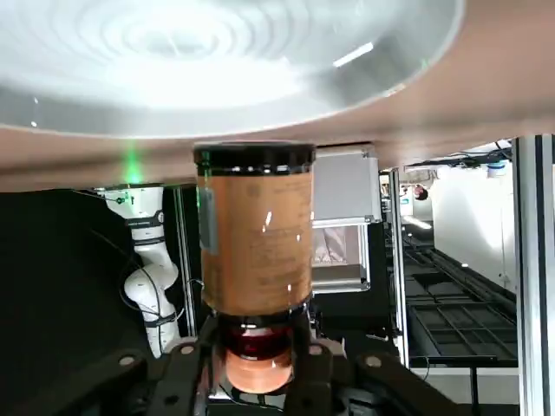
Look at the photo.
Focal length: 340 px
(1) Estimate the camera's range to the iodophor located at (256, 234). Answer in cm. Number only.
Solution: 10.9
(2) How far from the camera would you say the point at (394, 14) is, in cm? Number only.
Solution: 11.0
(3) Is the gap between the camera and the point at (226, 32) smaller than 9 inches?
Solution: yes
